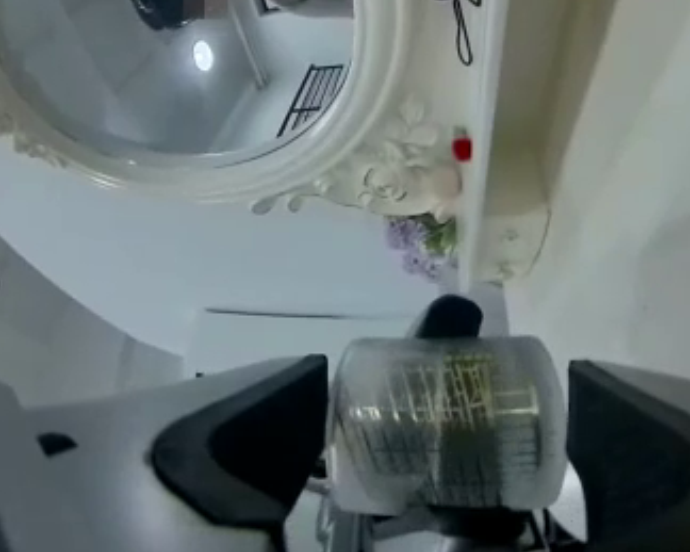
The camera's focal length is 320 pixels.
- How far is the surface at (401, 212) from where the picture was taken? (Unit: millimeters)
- approximately 449 millimeters
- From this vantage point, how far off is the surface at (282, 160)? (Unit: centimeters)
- approximately 40.4 centimeters
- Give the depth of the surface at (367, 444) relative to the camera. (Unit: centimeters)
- approximately 8.0 centimeters
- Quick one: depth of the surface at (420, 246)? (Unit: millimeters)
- approximately 481 millimeters
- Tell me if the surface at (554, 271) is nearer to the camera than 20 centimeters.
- no
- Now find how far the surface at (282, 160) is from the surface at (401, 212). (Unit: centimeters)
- approximately 17.7 centimeters
